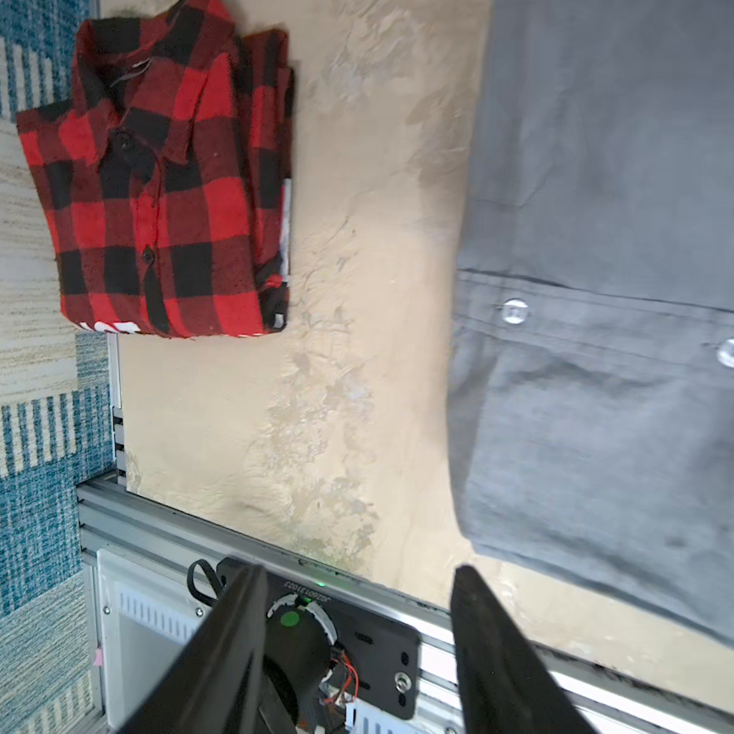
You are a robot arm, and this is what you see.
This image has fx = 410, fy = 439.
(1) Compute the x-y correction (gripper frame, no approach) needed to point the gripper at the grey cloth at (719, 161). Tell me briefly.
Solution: You'd move 13cm right and 8cm up.
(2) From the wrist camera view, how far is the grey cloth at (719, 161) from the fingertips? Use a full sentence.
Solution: The gap between the jaw tips and the grey cloth at (719, 161) is about 18cm.
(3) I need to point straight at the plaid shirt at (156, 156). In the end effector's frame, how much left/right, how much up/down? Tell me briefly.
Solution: It's 15cm left and 7cm up in the gripper's frame.
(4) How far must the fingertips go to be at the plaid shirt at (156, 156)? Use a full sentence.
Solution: The gap between the jaw tips and the plaid shirt at (156, 156) is about 33cm.
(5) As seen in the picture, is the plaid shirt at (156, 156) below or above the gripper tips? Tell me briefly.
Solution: The plaid shirt at (156, 156) appears above the gripper tips in the picture.
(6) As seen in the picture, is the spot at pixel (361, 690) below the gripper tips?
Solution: Yes.
